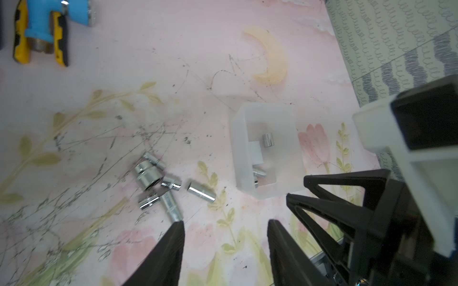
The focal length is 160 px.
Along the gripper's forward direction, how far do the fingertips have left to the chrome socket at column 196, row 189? 13.6 cm in the pointing direction.
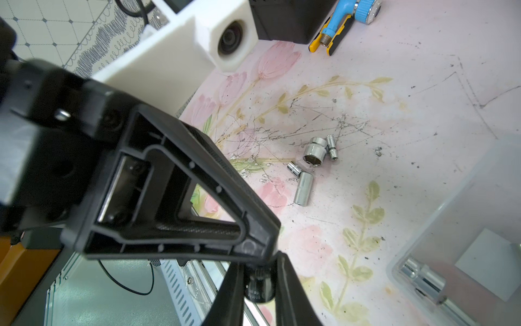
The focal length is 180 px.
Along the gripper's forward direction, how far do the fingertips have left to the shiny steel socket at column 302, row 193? 16.0 cm in the pointing direction.
